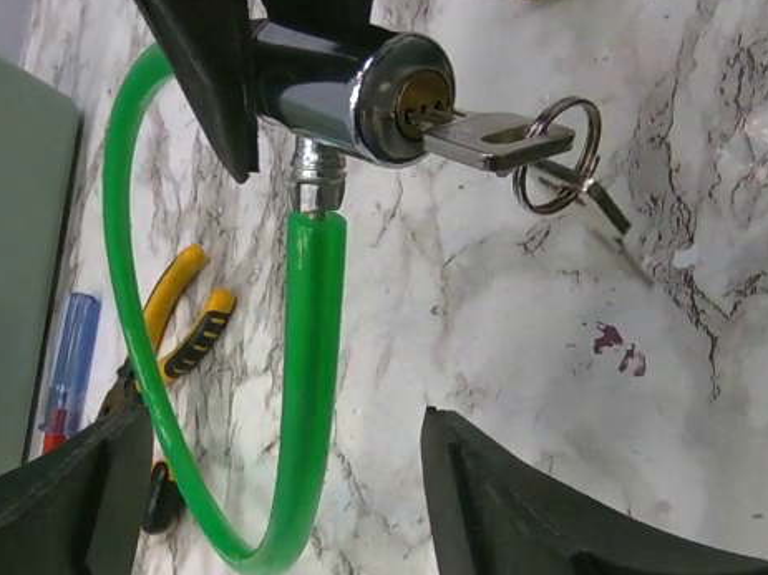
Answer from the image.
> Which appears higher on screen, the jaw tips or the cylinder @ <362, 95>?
the cylinder @ <362, 95>
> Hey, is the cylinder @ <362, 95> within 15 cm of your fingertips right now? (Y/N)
Y
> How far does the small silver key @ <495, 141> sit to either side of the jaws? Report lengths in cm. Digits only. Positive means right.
3.3
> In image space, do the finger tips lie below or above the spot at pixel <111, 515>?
above
